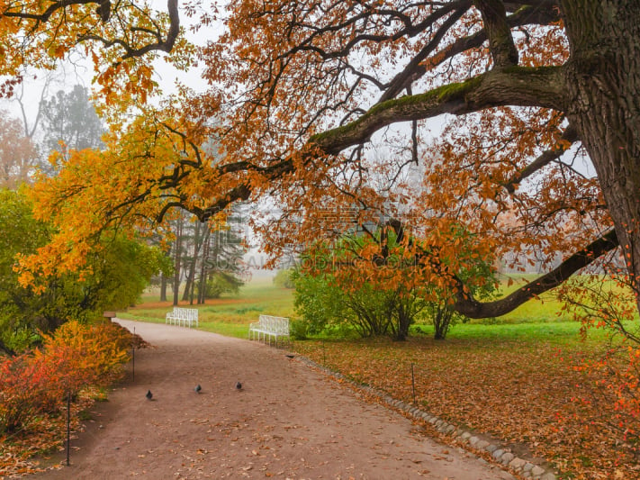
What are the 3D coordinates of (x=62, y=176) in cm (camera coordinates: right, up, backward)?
(-497, 121, -757)

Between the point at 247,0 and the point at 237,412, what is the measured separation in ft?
24.0

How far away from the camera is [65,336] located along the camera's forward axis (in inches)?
320

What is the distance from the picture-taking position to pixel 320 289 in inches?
570

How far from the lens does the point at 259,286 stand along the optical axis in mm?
44180

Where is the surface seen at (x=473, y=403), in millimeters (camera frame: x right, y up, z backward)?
(2574, -2762, -6801)

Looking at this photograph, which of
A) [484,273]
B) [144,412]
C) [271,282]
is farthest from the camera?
[271,282]

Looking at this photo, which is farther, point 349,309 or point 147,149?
point 349,309

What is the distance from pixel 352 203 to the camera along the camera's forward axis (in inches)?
317

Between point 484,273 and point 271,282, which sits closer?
point 484,273

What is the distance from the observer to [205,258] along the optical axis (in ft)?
105

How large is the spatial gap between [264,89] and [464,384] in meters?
7.33

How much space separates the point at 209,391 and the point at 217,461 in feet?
11.4

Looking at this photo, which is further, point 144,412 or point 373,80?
point 373,80

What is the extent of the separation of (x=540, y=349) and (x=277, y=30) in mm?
11362

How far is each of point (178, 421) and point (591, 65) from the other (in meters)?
6.99

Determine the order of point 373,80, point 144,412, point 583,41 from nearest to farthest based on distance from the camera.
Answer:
1. point 583,41
2. point 144,412
3. point 373,80

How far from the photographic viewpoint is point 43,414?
5.64 meters

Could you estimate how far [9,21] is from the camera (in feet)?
13.5

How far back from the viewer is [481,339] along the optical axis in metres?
14.6

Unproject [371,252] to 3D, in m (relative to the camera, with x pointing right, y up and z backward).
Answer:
(0.73, -0.18, -5.72)

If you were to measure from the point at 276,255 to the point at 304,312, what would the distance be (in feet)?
28.9

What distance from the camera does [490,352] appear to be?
11.9 metres
